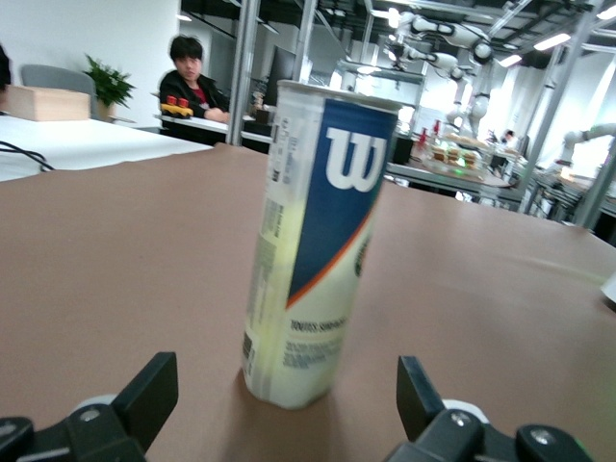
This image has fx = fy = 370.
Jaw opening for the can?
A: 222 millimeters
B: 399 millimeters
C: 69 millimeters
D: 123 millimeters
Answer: C
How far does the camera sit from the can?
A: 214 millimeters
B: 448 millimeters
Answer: A
